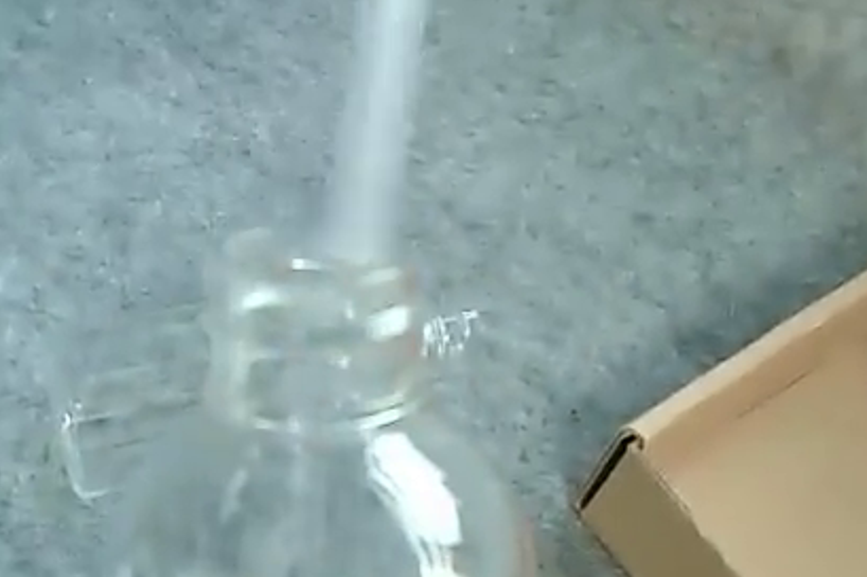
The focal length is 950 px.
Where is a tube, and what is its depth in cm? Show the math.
Position in the image: (380, 71)
Opposite edges: (350, 84), (417, 94)
Span in pixels = √((417 - 350)² + (94 - 84)²) = 68 px
Real span ≈ 2.3 cm
Distance = focal length × real span / span in pixels = 950 × 2.3 / 68 = 32.1 cm
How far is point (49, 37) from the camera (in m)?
0.323
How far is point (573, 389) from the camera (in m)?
0.276
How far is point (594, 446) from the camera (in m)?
0.266
